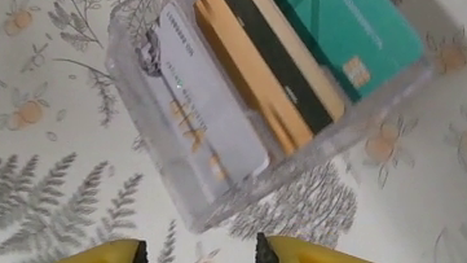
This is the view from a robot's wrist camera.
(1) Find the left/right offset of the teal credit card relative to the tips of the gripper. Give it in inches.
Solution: 2.4 inches right
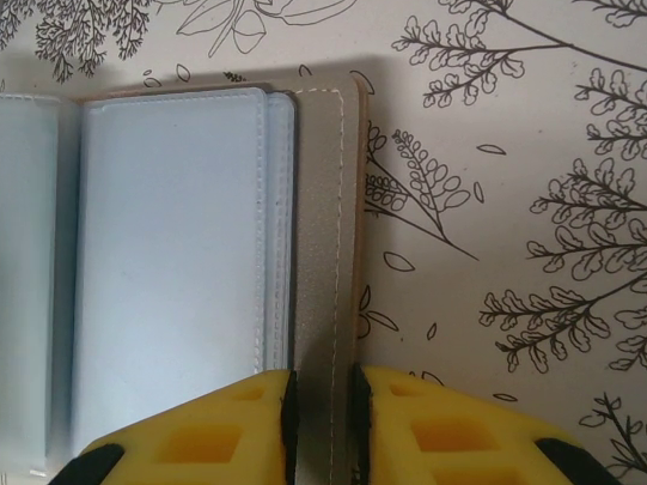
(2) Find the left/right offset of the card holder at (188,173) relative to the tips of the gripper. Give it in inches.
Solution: 1.2 inches left
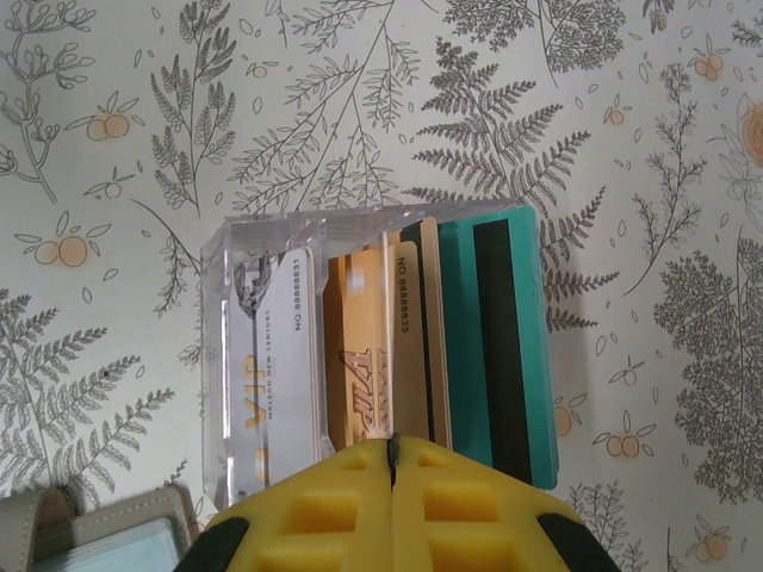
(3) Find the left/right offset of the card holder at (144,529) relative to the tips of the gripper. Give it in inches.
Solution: 3.6 inches left
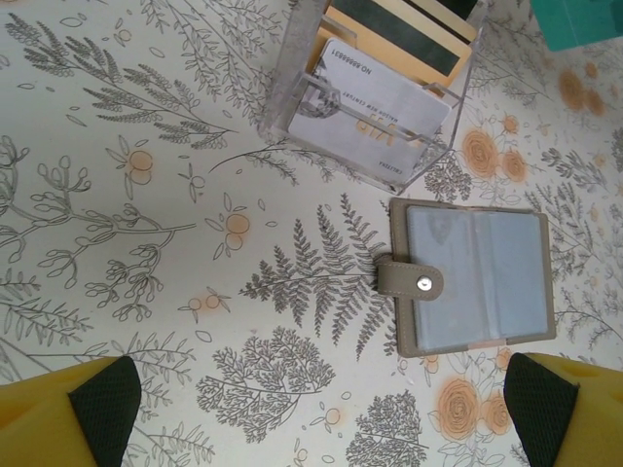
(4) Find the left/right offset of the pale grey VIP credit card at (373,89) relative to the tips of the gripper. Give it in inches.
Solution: 1.2 inches right
